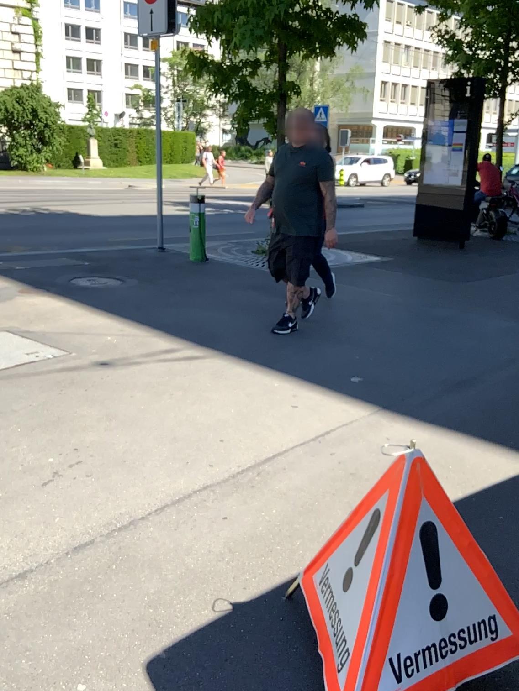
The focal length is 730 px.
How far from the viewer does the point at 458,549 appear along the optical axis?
184 centimetres

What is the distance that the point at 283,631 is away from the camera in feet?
7.06

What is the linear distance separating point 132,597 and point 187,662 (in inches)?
13.5

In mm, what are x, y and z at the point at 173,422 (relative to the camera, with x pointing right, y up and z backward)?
(-431, -393, -3697)

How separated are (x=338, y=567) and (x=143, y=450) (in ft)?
5.35

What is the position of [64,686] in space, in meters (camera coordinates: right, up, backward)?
(-0.51, -0.90, -1.92)

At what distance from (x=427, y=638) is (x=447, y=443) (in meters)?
1.97

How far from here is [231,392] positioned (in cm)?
419

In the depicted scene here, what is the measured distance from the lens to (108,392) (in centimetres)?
409

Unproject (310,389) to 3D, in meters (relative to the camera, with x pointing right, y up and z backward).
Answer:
(0.31, -0.26, -4.35)

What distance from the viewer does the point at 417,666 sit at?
1.74 metres

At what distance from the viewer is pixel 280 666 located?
2.02 m

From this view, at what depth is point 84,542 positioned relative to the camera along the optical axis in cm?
257

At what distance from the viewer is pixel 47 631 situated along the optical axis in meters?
2.11

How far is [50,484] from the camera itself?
297 cm

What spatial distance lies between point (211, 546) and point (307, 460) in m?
0.87
